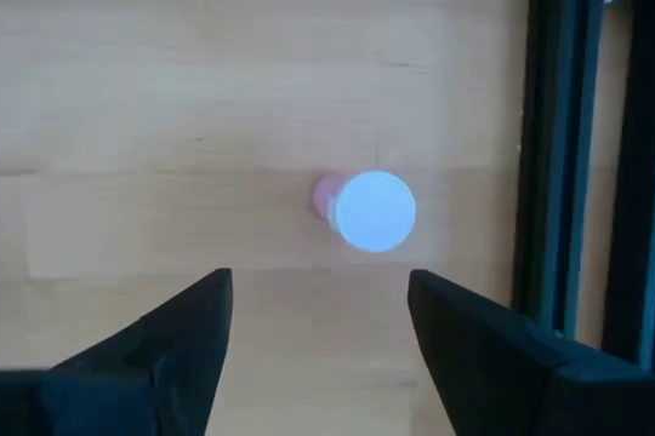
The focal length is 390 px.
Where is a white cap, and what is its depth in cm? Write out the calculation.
Location: (374, 204)
Endpoints: (346, 240), (403, 183)
Apparent size = sqrt((403 - 346)**2 + (240 - 183)**2) = 81 px
True size ~ 2.7 cm
Depth = focal length * true size / apparent size = 390 * 2.7 / 81 = 13.0 cm
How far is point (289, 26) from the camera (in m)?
0.176
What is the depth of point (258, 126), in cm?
18.0
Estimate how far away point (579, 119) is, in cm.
17.5
